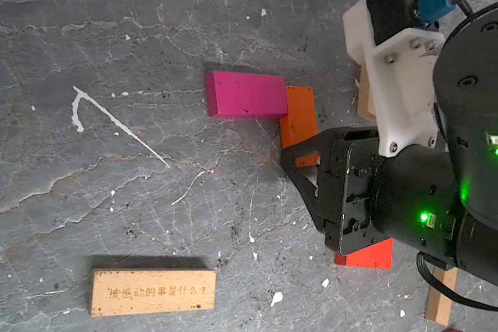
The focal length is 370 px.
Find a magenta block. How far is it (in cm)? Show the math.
Position in the image: (241, 96)
Edges: (247, 73), (247, 117)
Span in the image = 117 - 73 = 44 px
True span ≈ 3.0 cm
Depth = focal length × true span / span in the image = 370 × 3.0 / 44 = 25.2 cm
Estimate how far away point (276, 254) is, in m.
0.300
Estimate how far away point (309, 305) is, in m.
0.319
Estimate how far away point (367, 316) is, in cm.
36.0
